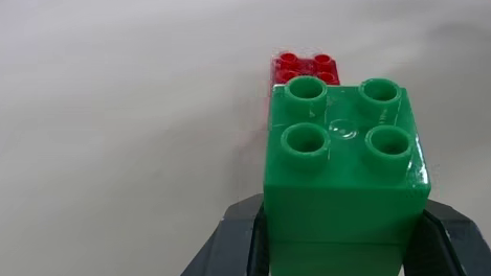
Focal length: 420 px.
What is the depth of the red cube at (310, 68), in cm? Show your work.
Actual size ≈ 3.3 cm
Opposite edges: (273, 68), (336, 68)
Apparent size = 336 - 273 = 63 px
Depth = focal length · actual size / apparent size = 420 · 3.3 / 63 = 22.0 cm
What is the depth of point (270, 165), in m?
0.085
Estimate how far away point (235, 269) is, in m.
0.068
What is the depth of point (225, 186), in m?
0.180
